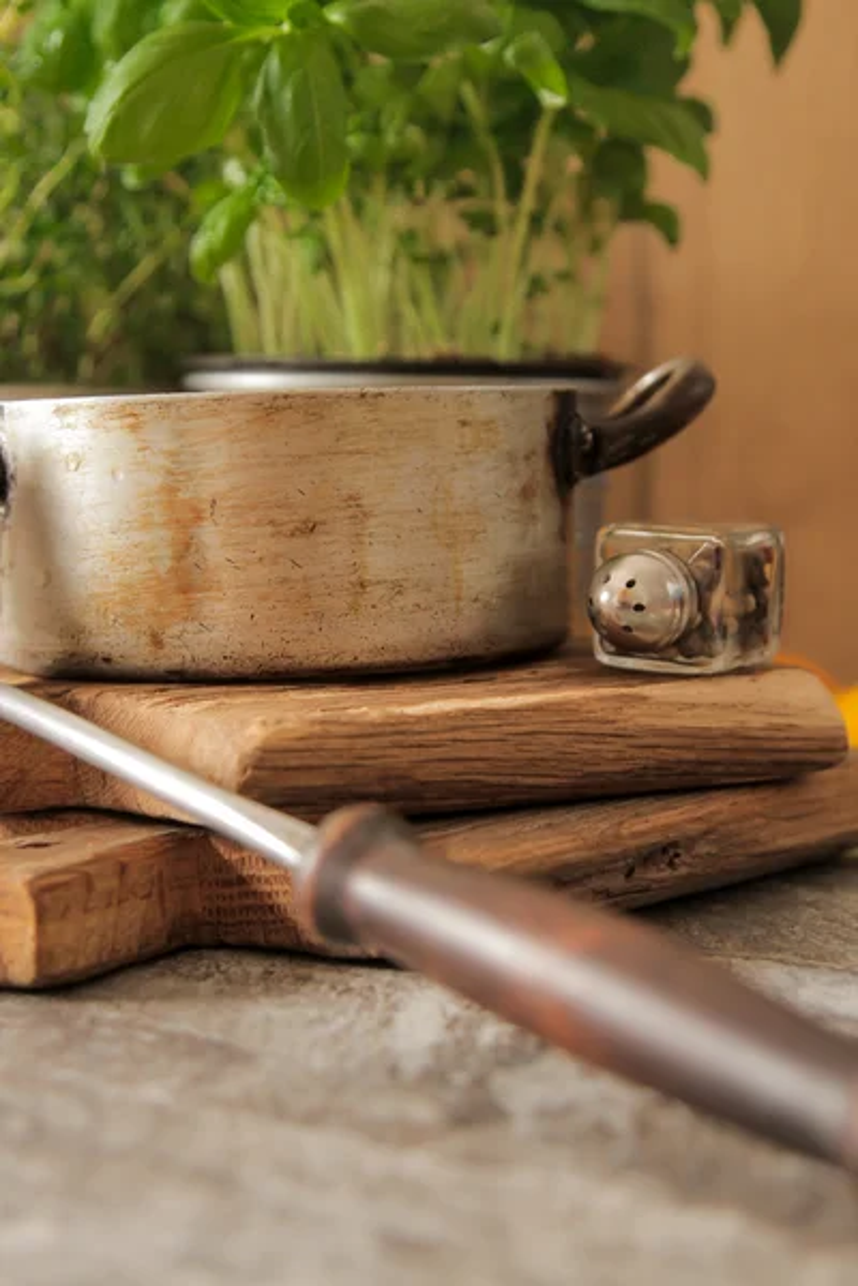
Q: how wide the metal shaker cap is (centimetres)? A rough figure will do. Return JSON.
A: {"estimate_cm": 3}
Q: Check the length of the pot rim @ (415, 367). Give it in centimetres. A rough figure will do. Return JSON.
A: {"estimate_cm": 15}
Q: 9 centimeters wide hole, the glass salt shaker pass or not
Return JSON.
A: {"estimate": true}
